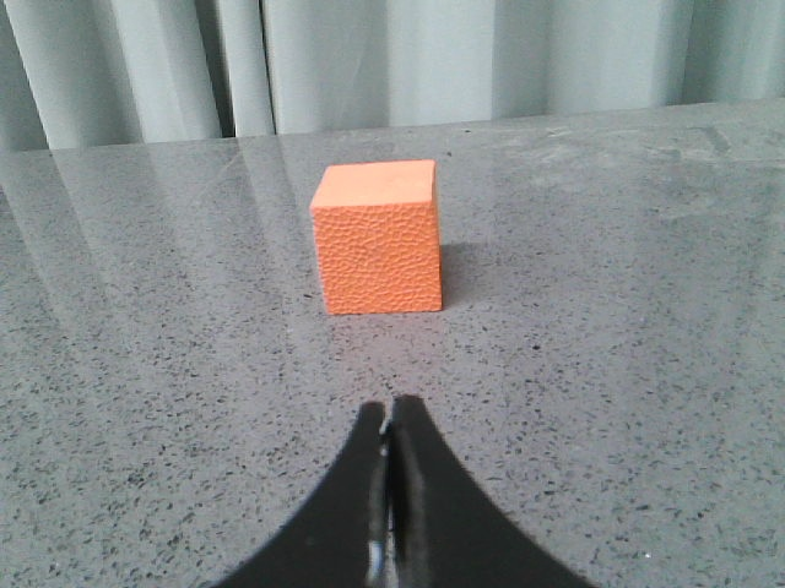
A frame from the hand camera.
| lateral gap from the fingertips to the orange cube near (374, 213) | left 0.4 in |
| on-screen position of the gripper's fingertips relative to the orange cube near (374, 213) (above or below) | below |
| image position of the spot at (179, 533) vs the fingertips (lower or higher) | lower |
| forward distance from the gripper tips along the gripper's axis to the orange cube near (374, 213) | 6.8 in |
